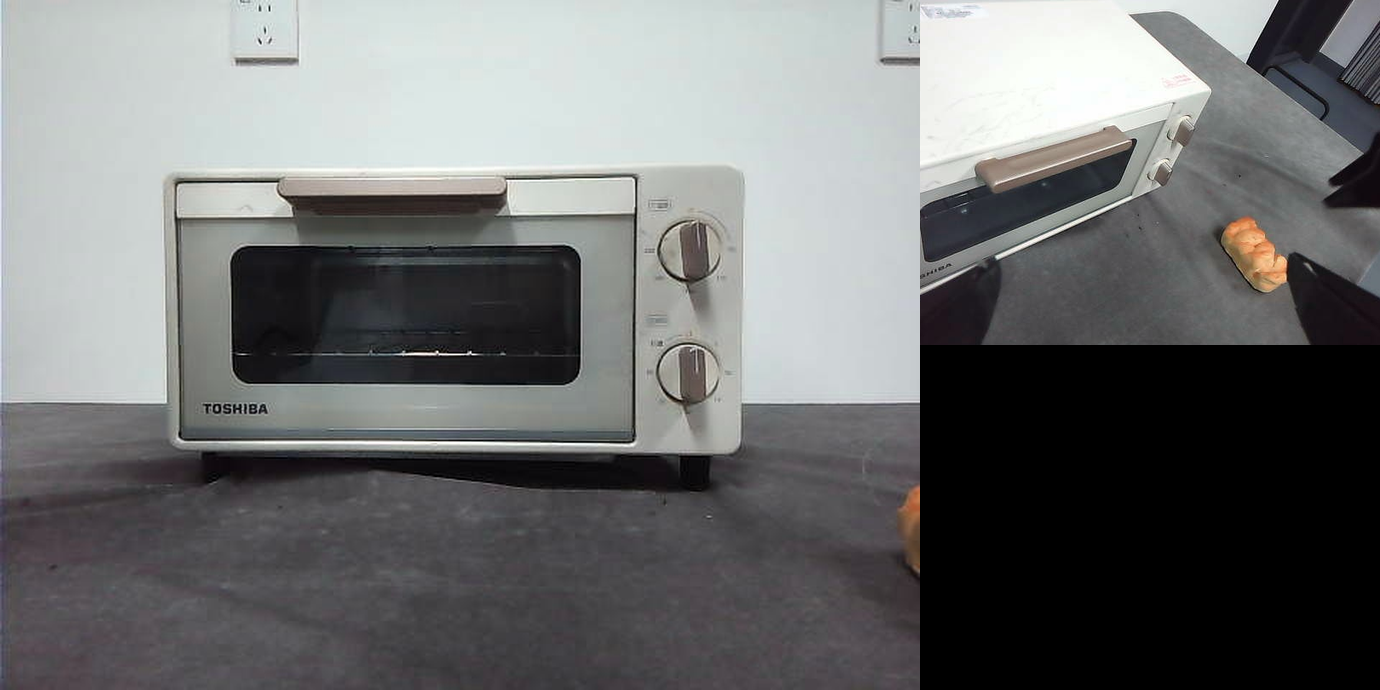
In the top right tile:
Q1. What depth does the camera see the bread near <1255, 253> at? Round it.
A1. about 52 cm

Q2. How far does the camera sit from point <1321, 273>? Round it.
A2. about 10 cm

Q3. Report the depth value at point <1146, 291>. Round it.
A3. about 48 cm

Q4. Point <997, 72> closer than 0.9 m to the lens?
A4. yes

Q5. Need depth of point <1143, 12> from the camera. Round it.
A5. about 107 cm

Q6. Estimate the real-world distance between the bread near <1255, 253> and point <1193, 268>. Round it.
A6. about 9 cm

